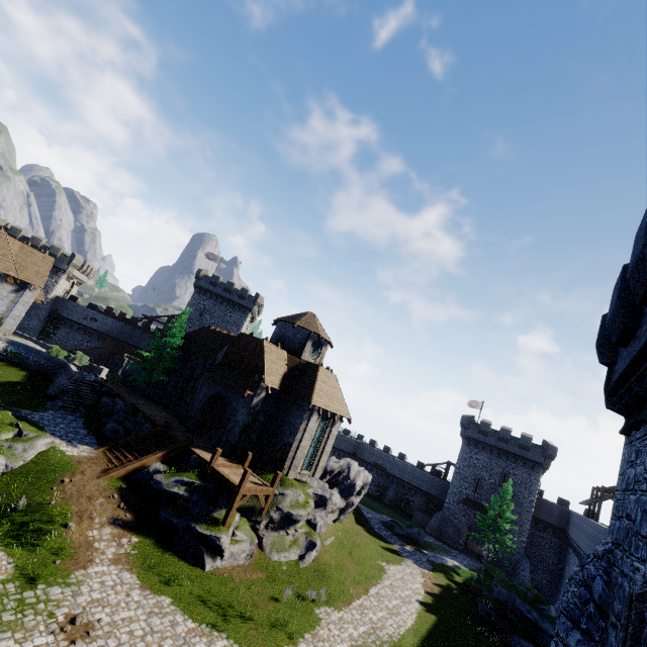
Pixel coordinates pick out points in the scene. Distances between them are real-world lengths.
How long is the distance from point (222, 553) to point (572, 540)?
3788cm

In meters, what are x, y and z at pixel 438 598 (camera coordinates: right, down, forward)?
(9.15, 21.97, 25.80)

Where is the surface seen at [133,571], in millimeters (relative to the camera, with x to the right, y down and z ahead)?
(-8716, 11412, 14875)

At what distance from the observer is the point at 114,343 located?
51.9 meters

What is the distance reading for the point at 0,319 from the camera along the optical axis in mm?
30359

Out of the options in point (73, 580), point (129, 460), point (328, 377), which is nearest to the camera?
point (73, 580)

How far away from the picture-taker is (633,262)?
679cm

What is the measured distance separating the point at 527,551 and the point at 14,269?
64578mm

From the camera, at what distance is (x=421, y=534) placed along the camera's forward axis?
36688mm

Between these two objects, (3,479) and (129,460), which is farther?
(129,460)

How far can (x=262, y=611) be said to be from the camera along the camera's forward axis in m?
15.8

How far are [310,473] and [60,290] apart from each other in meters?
49.5

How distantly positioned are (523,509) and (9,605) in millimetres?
49250

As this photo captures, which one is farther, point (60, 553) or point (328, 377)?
point (328, 377)

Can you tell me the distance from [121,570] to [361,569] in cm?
1658

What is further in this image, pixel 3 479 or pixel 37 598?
pixel 3 479

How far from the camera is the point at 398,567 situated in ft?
93.1

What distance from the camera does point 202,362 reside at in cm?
3394

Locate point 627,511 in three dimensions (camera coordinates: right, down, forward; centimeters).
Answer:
(690, 426, 735)

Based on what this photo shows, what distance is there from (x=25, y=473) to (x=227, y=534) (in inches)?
433

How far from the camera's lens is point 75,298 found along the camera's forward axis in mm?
54281

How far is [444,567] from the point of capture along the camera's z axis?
1291 inches

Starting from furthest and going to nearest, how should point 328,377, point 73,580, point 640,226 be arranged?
1. point 328,377
2. point 73,580
3. point 640,226
